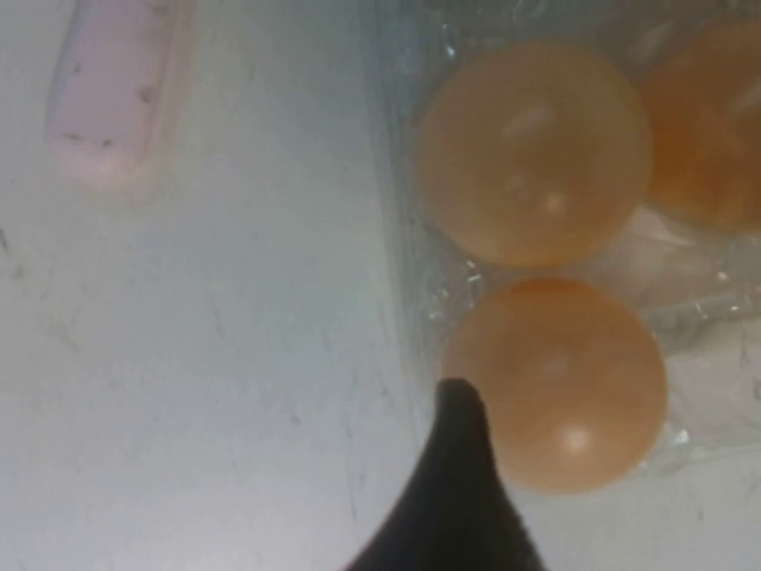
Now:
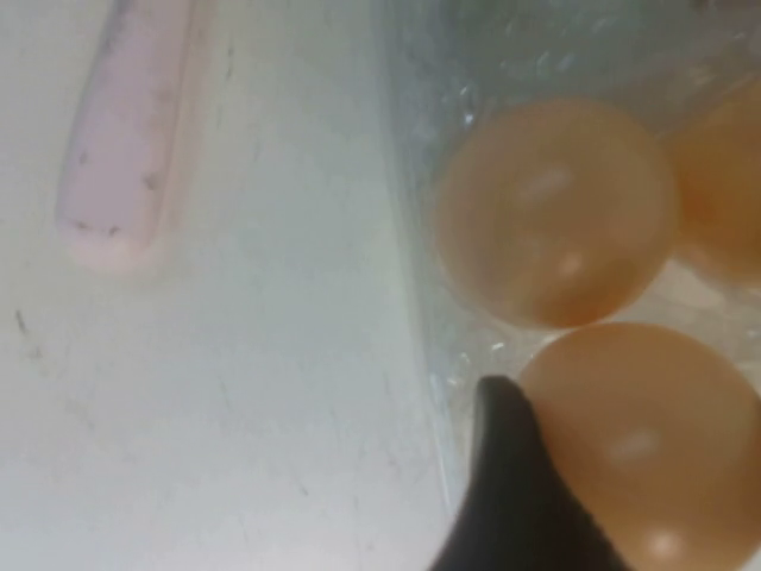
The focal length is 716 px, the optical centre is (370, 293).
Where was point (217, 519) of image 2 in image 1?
[209, 453]
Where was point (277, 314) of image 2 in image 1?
[274, 244]
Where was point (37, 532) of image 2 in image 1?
[23, 467]
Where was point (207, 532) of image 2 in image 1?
[199, 466]
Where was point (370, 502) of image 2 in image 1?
[363, 436]
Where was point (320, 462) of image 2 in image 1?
[314, 395]
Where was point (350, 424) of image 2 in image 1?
[344, 357]
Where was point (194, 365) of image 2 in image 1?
[189, 295]
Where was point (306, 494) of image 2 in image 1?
[299, 428]
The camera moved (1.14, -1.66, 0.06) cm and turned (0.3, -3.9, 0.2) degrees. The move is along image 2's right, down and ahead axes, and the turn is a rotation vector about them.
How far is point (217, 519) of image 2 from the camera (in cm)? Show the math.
In image 1: (209, 453)
Lens distortion: small
Corrected for the turn = (209, 453) rotated by (-0.3, 3.9, -0.2) degrees = (260, 455)
Disparity in y = 455 − 519 = -64 px
Pixels from centre = 455 − 293 = 162 px
Depth = (focal length × move down − pixels from centre × move ahead) / disparity = (716 × (-1.66) − 162 × 0.06) / (-64) = (-1188.56 − 9.72) / (-64) = -1198.28 / (-64) = 18.7 cm
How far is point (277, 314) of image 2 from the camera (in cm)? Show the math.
In image 1: (274, 244)
Lens distortion: small
Corrected for the turn = (274, 244) rotated by (-0.3, 3.9, -0.2) degrees = (323, 248)
Disparity in y = 248 − 314 = -66 px
Pixels from centre = 248 − 293 = -45 px
Depth = (focal length × move down − pixels from centre × move ahead) / disparity = (716 × (-1.66) − (-45) × 0.06) / (-66) = (-1188.56 − (-2.7)) / (-66) = -1185.86 / (-66) = 18.0 cm
